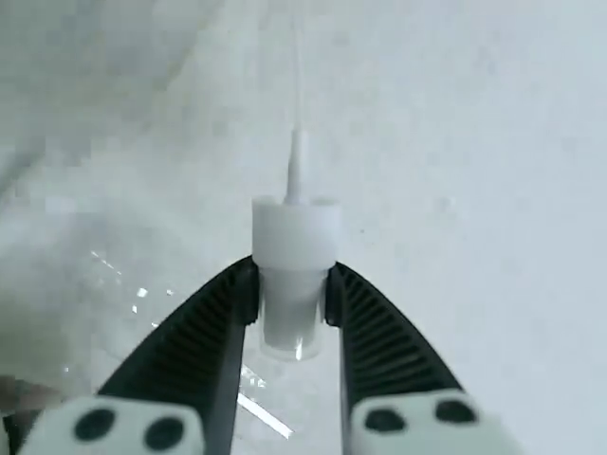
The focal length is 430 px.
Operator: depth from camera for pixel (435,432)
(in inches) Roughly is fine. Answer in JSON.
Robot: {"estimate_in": 3}
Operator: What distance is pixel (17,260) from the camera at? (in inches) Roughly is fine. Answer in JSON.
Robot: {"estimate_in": 7}
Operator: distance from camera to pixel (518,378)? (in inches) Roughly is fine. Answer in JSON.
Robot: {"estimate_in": 10}
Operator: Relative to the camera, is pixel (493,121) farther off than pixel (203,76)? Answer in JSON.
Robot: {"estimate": true}
